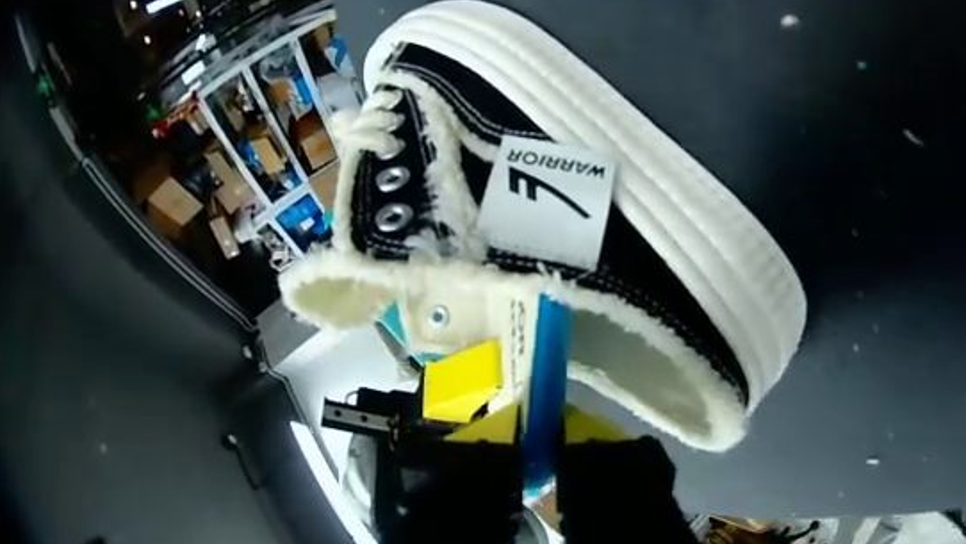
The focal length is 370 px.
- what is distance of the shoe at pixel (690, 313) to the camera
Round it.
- Approximately 9 cm
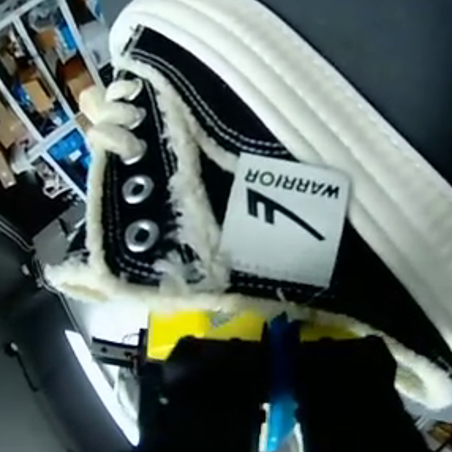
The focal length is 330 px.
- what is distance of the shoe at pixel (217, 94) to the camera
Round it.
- Approximately 12 cm
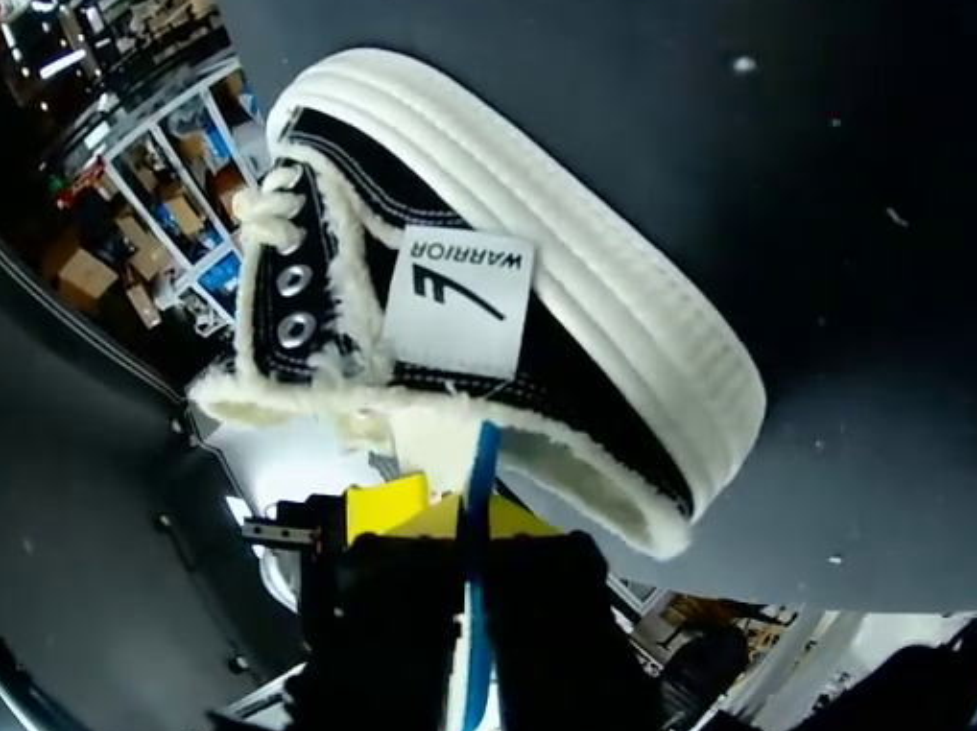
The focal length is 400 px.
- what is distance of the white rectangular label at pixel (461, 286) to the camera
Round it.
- Approximately 10 cm
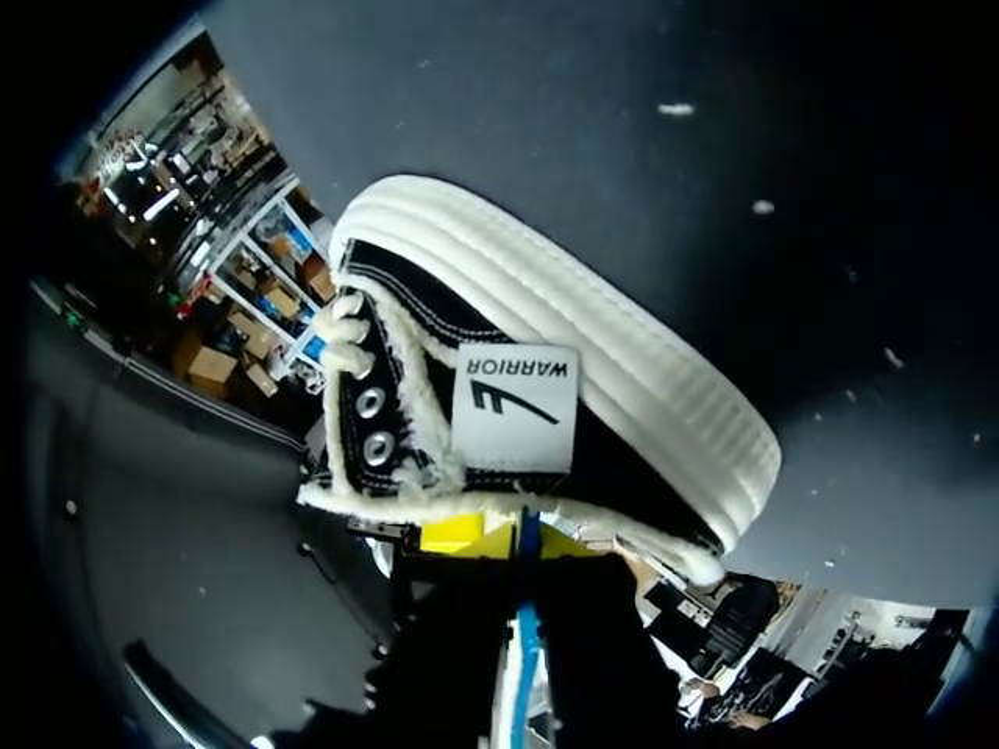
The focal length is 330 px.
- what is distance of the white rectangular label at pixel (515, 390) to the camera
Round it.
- Approximately 9 cm
